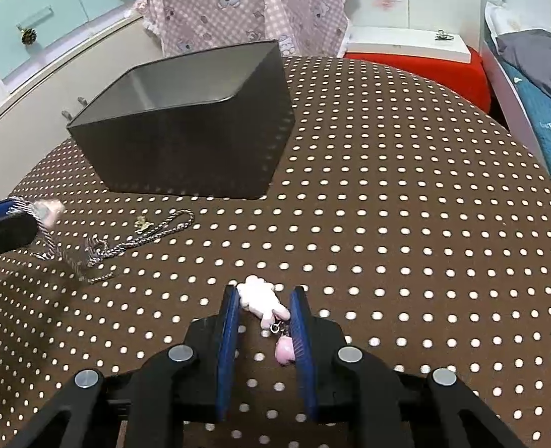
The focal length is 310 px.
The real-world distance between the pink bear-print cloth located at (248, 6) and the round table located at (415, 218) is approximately 908 mm.
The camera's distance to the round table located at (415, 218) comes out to 158 mm.
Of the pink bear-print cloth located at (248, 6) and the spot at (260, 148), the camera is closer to the spot at (260, 148).
